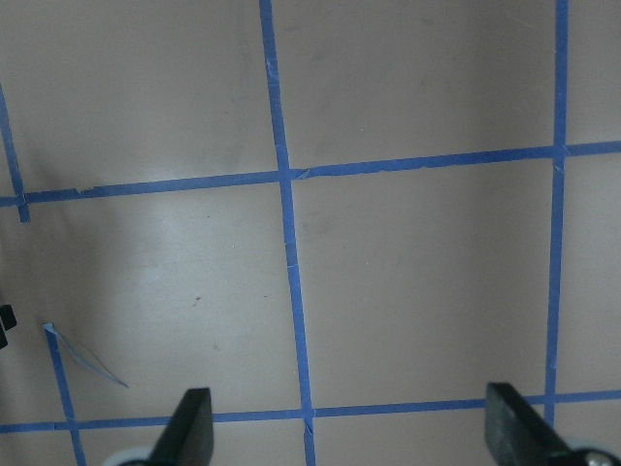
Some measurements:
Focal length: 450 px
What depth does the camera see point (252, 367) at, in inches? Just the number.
17.6
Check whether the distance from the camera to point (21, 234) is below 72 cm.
yes
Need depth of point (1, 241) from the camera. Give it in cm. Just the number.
42.8
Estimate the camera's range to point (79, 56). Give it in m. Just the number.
0.387
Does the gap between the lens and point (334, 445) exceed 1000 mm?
no
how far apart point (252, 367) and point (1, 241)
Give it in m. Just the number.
0.269
